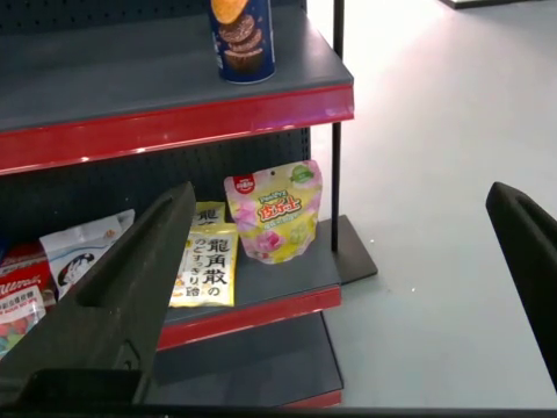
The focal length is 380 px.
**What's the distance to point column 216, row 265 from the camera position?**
77.2 centimetres

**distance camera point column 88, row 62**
52.0 centimetres

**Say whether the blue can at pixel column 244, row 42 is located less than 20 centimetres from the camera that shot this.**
no

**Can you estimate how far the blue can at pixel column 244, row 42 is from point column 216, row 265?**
47.1 centimetres

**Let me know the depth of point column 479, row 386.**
114.5 centimetres

